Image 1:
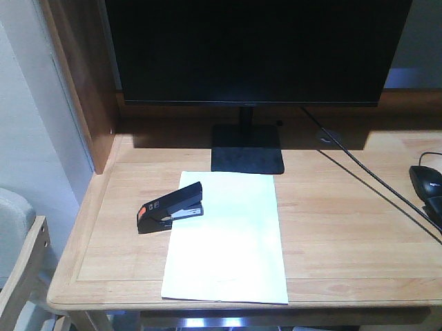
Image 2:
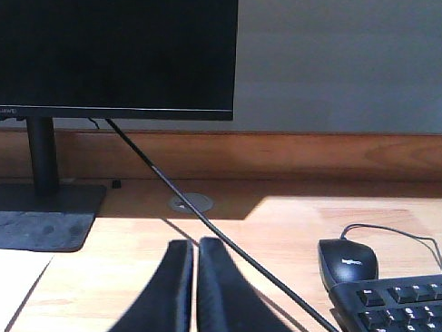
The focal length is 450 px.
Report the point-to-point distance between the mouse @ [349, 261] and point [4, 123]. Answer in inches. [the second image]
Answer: Around 22.6 inches.
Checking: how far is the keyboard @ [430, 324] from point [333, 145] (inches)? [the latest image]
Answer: Around 15.4 inches, point to point.
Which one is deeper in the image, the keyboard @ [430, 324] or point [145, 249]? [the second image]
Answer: That would be point [145, 249].
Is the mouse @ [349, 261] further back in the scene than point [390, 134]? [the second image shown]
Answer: No.
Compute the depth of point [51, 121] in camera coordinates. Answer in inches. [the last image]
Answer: Close to 25.0 inches.
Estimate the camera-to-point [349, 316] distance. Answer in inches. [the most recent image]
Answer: The depth is 16.6 inches.
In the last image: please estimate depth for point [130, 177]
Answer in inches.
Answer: Around 29.9 inches.
